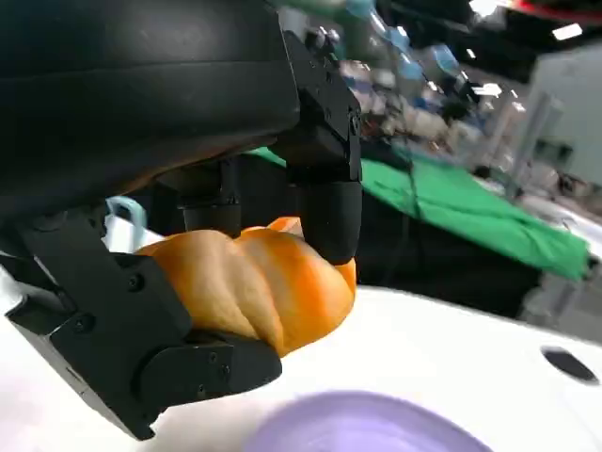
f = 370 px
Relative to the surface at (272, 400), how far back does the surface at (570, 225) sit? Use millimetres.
Approx. 760 mm.
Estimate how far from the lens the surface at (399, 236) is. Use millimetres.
Approx. 656 mm.
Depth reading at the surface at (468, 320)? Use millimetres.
Approx. 475 mm.
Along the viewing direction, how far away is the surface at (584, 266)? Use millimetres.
Approx. 641 mm.
